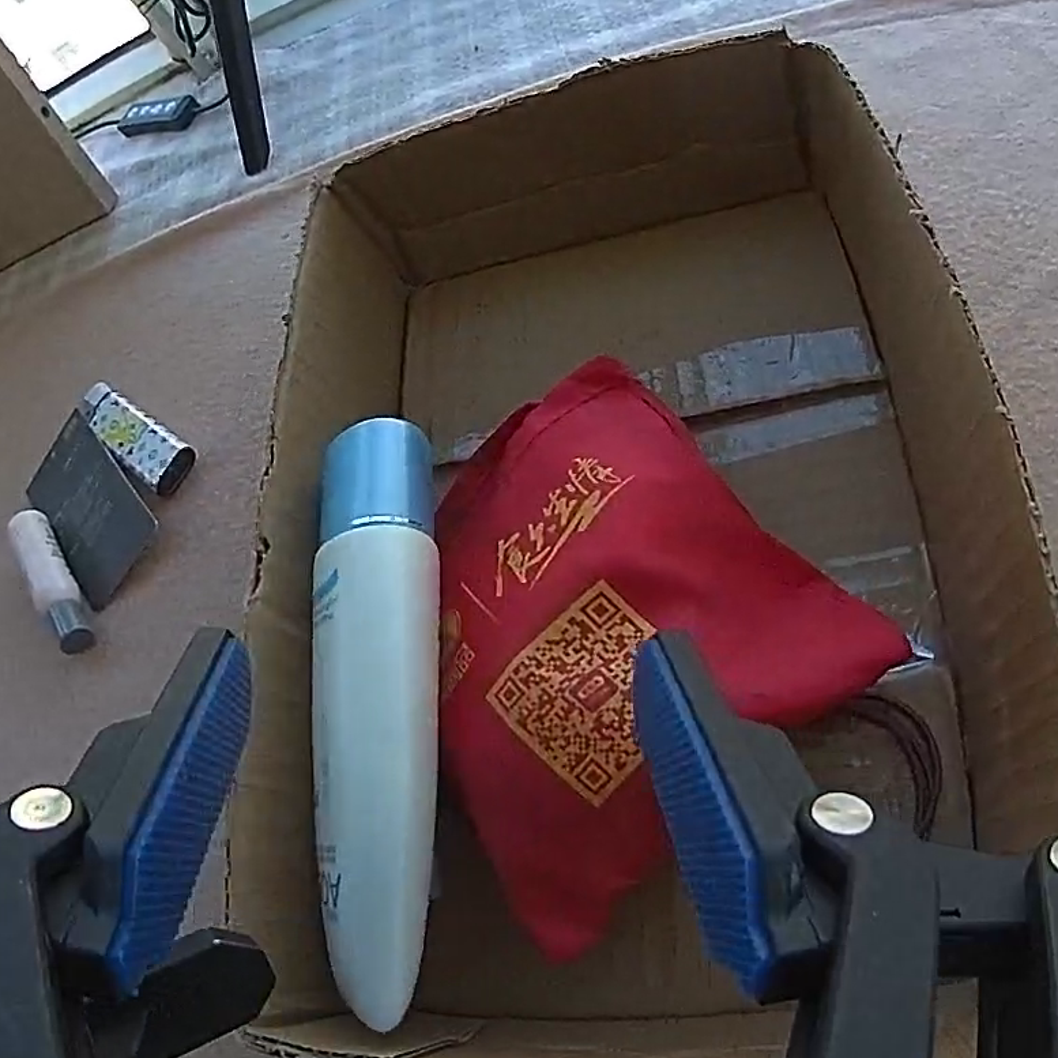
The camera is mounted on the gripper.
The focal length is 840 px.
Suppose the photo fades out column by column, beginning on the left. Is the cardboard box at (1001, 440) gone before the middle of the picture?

no

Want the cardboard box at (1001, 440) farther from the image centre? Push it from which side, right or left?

left

